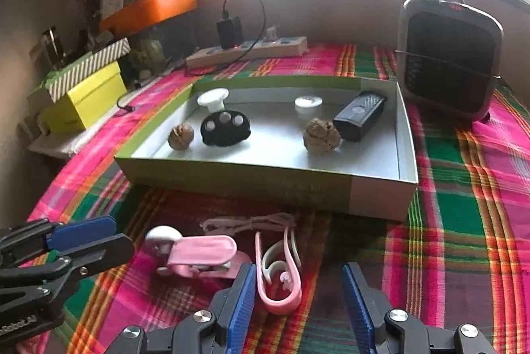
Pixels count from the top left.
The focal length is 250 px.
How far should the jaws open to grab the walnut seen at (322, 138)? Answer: My estimate is 28 millimeters.
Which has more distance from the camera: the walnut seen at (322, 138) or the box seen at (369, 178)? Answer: The walnut, I'd say.
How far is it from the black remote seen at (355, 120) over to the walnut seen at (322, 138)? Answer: The distance is about 36 millimeters.
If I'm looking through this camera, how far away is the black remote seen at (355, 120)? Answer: Maybe 188 millimeters.
